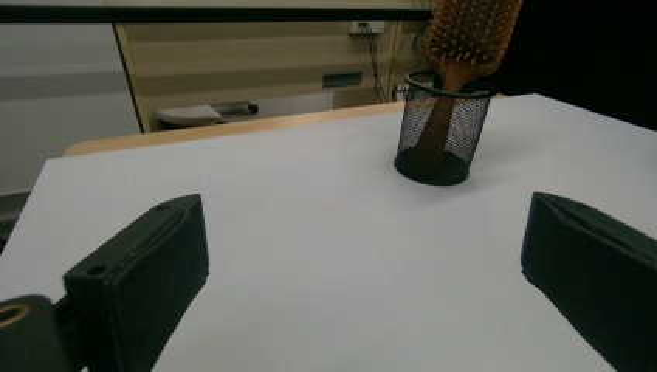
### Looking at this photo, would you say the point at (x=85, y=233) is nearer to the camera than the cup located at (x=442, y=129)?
yes

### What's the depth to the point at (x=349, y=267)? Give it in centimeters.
24.6

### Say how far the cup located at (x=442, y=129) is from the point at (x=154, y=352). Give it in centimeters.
30.6

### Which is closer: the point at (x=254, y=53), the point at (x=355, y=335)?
point at (x=355, y=335)

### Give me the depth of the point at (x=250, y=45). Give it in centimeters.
138.3

